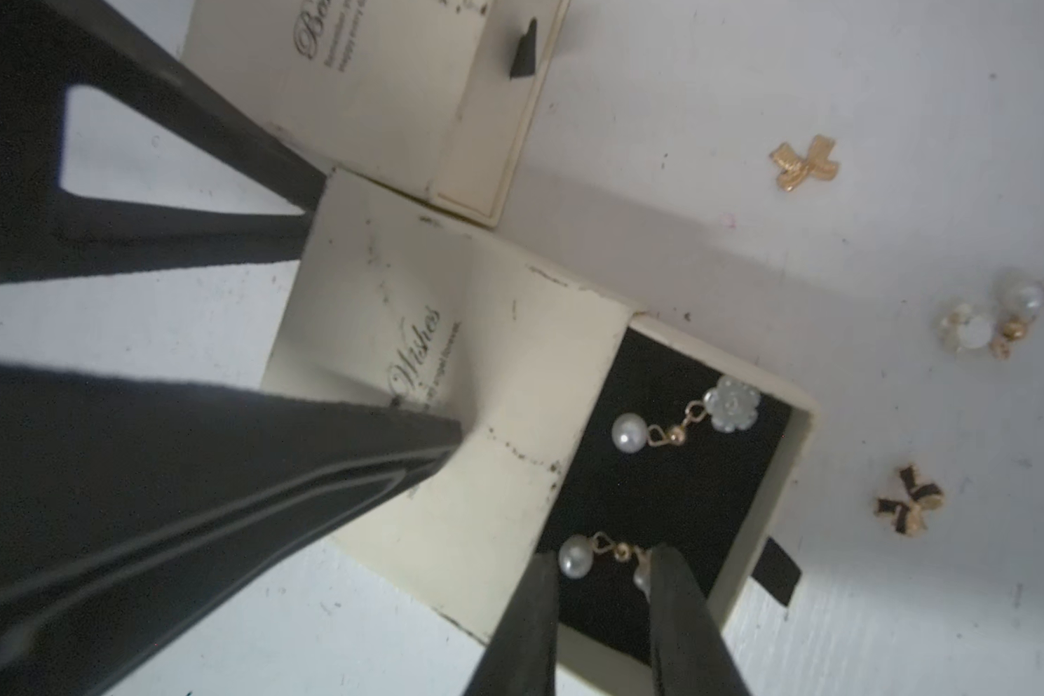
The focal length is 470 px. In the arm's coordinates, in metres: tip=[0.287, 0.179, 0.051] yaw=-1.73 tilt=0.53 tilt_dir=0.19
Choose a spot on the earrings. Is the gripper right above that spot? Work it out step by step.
Earrings: pixel (627, 431)
Where the gripper would land: (601, 500)
Error right in the picture ≈ 0.007 m
Error up in the picture ≈ 0.018 m
Picture right, in the arm's axes = (cos(yaw), sin(yaw)) = (cos(-1.73), sin(-1.73)) = (-0.159, -0.987)
Picture up, in the arm's axes = (-sin(yaw), cos(yaw)) = (0.987, -0.159)
Move = error right × picture right + error up × picture up = 0.007 × (-0.159, -0.987) + 0.018 × (0.987, -0.159) = (0.017, -0.010) m
Target = tip + move = (0.287, 0.179) + (0.017, -0.010) = (0.304, 0.169) m
Distance to move = √(0.017² + (-0.010)²) = 0.01972 m
Lined up (within 0.02 m)? 0.01972 < 0.02, so yes
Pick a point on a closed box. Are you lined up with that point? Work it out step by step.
Closed box: pixel (376, 14)
Where the gripper would land: (601, 500)
Error right in the picture ≈ -0.050 m
Error up in the picture ≈ 0.114 m
Picture right, in the arm's axes = (cos(yaw), sin(yaw)) = (cos(-1.73), sin(-1.73)) = (-0.159, -0.987)
Picture up, in the arm's axes = (-sin(yaw), cos(yaw)) = (0.987, -0.159)
Move = error right × picture right + error up × picture up = -0.050 × (-0.159, -0.987) + 0.114 × (0.987, -0.159) = (0.120, 0.031) m
Target = tip + move = (0.287, 0.179) + (0.120, 0.031) = (0.407, 0.210) m
Distance to move = √(0.120² + 0.031²) = 0.124 m
Lined up (within 0.02 m)? 0.124 ≥ 0.02, so no
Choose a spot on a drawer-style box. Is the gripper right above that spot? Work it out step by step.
Drawer-style box: pixel (449, 319)
Where the gripper would land: (601, 500)
Error right in the picture ≈ -0.030 m
Error up in the picture ≈ 0.047 m
Picture right, in the arm's axes = (cos(yaw), sin(yaw)) = (cos(-1.73), sin(-1.73)) = (-0.159, -0.987)
Picture up, in the arm's axes = (-sin(yaw), cos(yaw)) = (0.987, -0.159)
Move = error right × picture right + error up × picture up = -0.030 × (-0.159, -0.987) + 0.047 × (0.987, -0.159) = (0.051, 0.022) m
Target = tip + move = (0.287, 0.179) + (0.051, 0.022) = (0.338, 0.201) m
Distance to move = √(0.051² + 0.022²) = 0.056 m
Lined up (within 0.02 m)? 0.056 ≥ 0.02, so no
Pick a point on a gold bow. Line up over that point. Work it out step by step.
Gold bow: pixel (806, 161)
Where the gripper would land: (601, 500)
Error right in the picture ≈ 0.054 m
Error up in the picture ≈ 0.086 m
Picture right, in the arm's axes = (cos(yaw), sin(yaw)) = (cos(-1.73), sin(-1.73)) = (-0.159, -0.987)
Picture up, in the arm's axes = (-sin(yaw), cos(yaw)) = (0.987, -0.159)
Move = error right × picture right + error up × picture up = 0.054 × (-0.159, -0.987) + 0.086 × (0.987, -0.159) = (0.076, -0.067) m
Target = tip + move = (0.287, 0.179) + (0.076, -0.067) = (0.363, 0.112) m
Distance to move = √(0.076² + (-0.067)²) = 0.101 m
Lined up to begin with (within 0.02 m)? 0.101 ≥ 0.02, so no
